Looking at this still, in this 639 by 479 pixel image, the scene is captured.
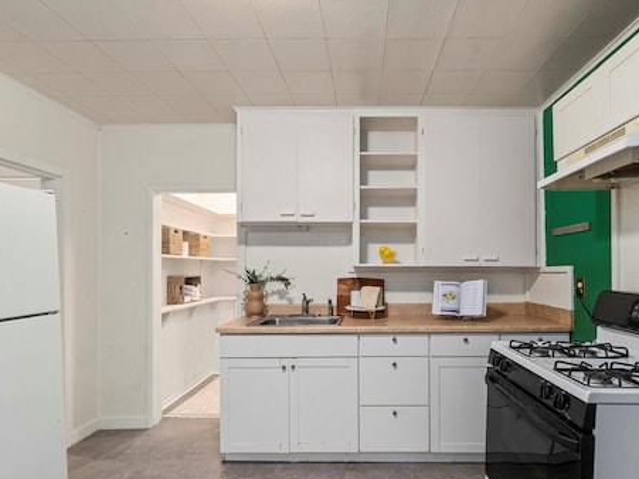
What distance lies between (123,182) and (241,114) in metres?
1.26

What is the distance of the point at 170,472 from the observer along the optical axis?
9.25ft

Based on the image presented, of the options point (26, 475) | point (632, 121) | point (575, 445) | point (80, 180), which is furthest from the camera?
point (80, 180)

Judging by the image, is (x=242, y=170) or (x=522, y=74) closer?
(x=522, y=74)

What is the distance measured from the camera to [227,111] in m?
3.37

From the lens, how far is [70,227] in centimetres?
340

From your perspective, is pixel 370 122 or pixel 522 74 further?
pixel 370 122

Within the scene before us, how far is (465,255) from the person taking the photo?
3.02 meters

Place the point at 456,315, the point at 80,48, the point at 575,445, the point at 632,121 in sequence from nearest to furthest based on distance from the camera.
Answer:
the point at 575,445 < the point at 632,121 < the point at 80,48 < the point at 456,315

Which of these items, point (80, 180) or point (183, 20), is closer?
point (183, 20)

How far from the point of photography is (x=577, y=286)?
8.08ft

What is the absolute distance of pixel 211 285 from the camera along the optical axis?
5.52 meters

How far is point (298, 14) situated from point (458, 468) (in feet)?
9.30

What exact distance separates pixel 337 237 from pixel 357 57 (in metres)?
1.48

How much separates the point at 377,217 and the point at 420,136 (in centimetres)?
72

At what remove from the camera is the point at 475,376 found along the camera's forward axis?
2.67 m

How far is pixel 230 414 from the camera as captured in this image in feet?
9.33

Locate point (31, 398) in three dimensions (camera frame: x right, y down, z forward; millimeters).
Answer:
(-1239, 696, 1969)

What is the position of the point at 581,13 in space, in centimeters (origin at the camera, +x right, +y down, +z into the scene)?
(126, -109, 190)

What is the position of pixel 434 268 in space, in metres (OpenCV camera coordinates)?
(0.94, 0.24, 3.32)

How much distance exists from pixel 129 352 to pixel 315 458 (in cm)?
185

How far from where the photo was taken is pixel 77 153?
3522 mm

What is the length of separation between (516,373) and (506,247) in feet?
4.79
